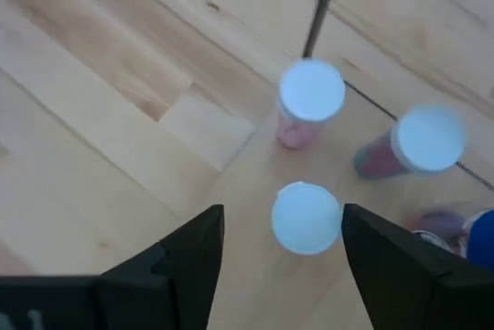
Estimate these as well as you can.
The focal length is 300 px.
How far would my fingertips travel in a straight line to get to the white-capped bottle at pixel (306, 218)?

Looks like 0.7 centimetres.

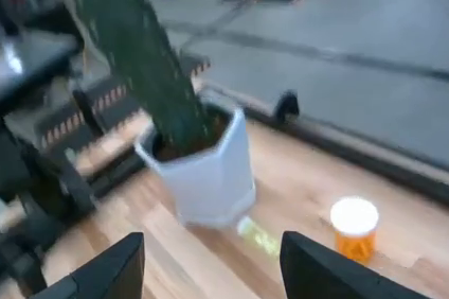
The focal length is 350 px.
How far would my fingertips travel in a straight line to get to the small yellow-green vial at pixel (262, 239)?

Looks like 35.9 centimetres.

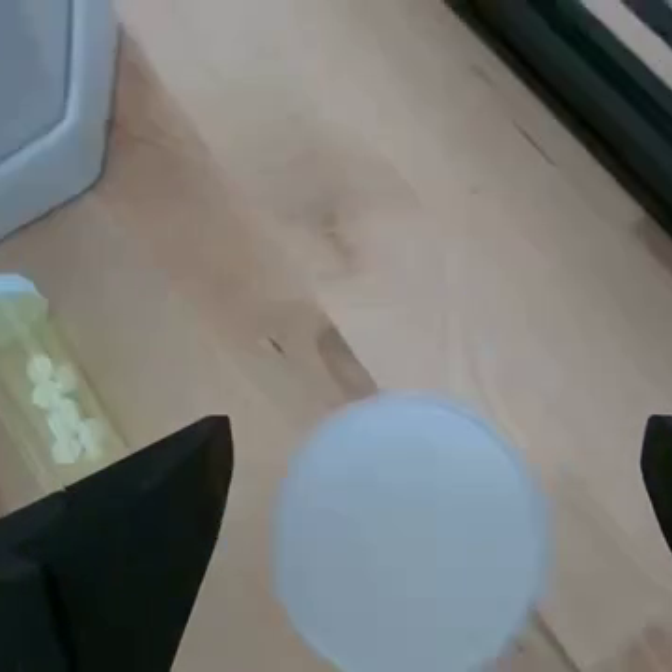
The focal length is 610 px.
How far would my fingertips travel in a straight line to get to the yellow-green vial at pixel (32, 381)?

Looks like 13.4 centimetres.

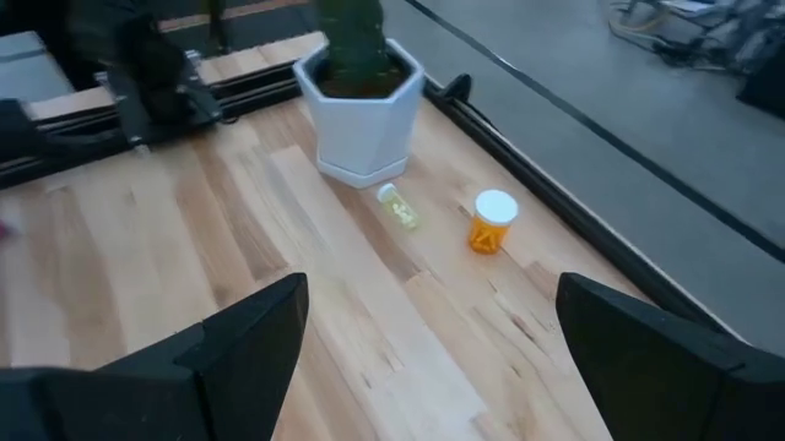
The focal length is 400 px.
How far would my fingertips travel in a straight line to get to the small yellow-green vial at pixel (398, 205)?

Looks like 39.8 centimetres.

